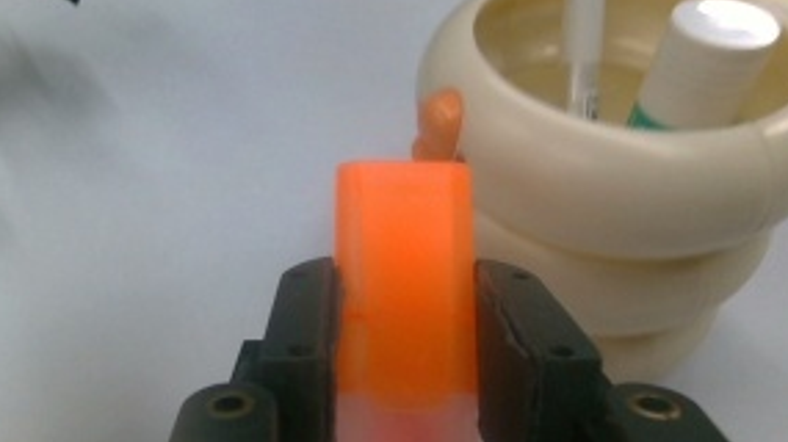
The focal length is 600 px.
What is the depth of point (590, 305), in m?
0.153
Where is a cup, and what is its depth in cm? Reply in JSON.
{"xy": [651, 203], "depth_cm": 12.5}
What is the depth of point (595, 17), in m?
0.166
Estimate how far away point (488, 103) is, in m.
0.135
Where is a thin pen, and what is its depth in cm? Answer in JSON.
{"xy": [587, 26], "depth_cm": 16.7}
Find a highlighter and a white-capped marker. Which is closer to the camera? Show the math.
Highlighter: pixel (402, 261), depth ≈ 8.5 cm
White-capped marker: pixel (703, 59), depth ≈ 14.6 cm
Comparison: 8.5 < 14.6
Closer to the camera: highlighter
